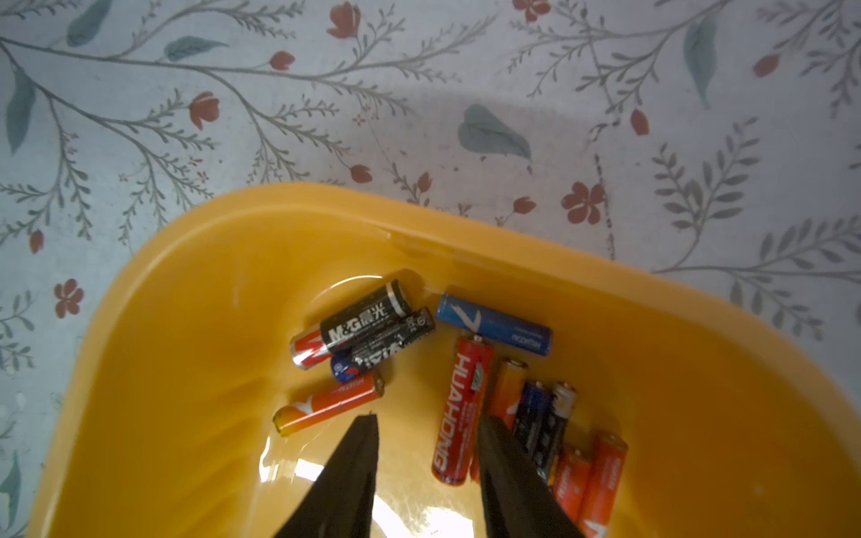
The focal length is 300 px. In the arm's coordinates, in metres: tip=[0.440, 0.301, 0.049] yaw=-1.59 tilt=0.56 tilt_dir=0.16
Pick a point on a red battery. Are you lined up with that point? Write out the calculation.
Red battery: pixel (463, 409)
Where the gripper would land: (436, 403)
Gap right in the picture ~ 0.011 m
Gap up in the picture ~ 0.003 m
Picture right, in the arm's axes = (cos(yaw), sin(yaw)) = (cos(-1.59), sin(-1.59)) = (-0.019, -1.000)
Picture up, in the arm's axes = (-sin(yaw), cos(yaw)) = (1.000, -0.019)
Move = gap right * picture right + gap up * picture up = 0.011 * (-0.019, -1.000) + 0.003 * (1.000, -0.019) = (0.003, -0.011) m
Goal = tip + move = (0.440, 0.301) + (0.003, -0.011) = (0.443, 0.290) m
Distance to move = sqrt(0.003**2 + (-0.011)**2) = 0.011 m
Lined up (within 0.02 m)? 0.011 < 0.02, so yes
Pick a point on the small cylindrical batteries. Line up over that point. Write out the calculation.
Small cylindrical batteries: pixel (368, 321)
Where the gripper would land: (436, 403)
Gap right in the picture ~ -0.025 m
Gap up in the picture ~ 0.032 m
Picture right, in the arm's axes = (cos(yaw), sin(yaw)) = (cos(-1.59), sin(-1.59)) = (-0.019, -1.000)
Picture up, in the arm's axes = (-sin(yaw), cos(yaw)) = (1.000, -0.019)
Move = gap right * picture right + gap up * picture up = -0.025 * (-0.019, -1.000) + 0.032 * (1.000, -0.019) = (0.032, 0.024) m
Goal = tip + move = (0.440, 0.301) + (0.032, 0.024) = (0.472, 0.325) m
Distance to move = sqrt(0.032**2 + 0.024**2) = 0.040 m
Lined up already (within 0.02 m)? 0.040 >= 0.02, so no
